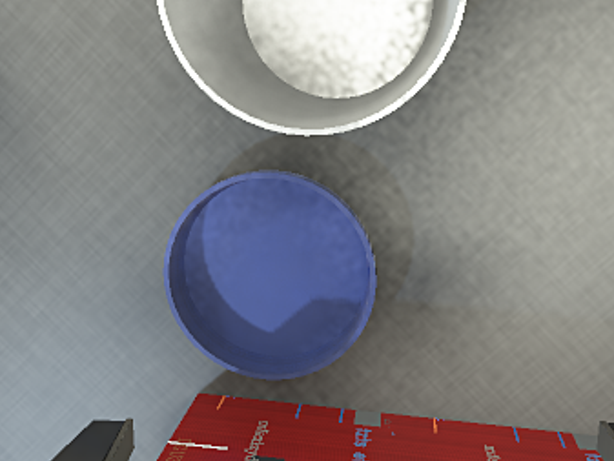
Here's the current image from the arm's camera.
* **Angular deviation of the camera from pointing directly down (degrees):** 15
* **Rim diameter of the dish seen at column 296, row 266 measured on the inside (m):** 0.093
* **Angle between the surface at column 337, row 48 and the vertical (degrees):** 90
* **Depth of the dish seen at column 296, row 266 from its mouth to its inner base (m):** 0.018
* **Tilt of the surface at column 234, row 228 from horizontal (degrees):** 0
